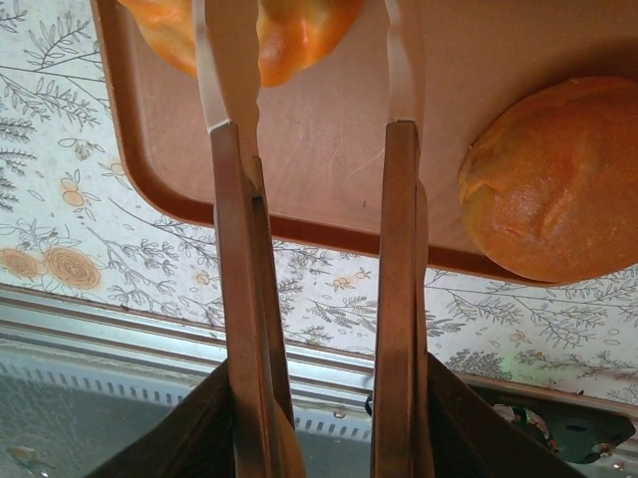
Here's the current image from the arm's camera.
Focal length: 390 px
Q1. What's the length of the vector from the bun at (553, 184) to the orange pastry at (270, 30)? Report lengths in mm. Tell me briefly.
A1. About 122 millimetres apart.

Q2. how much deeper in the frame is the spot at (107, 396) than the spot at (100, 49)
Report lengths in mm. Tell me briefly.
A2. My estimate is 205 millimetres.

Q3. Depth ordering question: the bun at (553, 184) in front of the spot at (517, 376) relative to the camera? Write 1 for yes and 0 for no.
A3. 1

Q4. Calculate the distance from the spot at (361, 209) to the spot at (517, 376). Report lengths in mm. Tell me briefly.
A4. Just about 198 millimetres.

